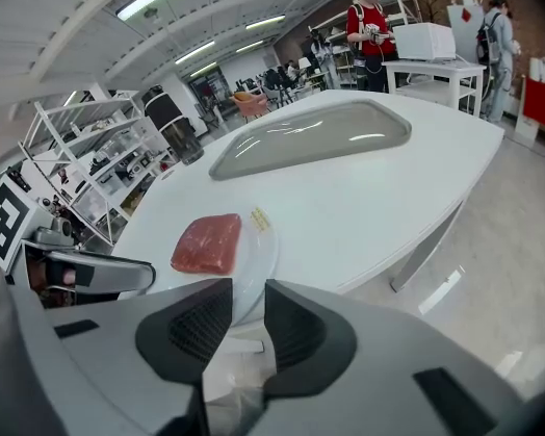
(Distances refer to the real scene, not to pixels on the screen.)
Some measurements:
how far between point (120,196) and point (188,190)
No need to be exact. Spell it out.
one hundred seventy-three centimetres

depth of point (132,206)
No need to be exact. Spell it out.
one hundred fifty centimetres

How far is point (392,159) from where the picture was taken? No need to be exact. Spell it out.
seventeen centimetres

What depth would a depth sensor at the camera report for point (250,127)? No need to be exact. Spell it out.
forty-three centimetres

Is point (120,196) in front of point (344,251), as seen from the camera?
no

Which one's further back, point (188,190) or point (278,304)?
point (188,190)

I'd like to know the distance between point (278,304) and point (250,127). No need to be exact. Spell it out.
forty-eight centimetres

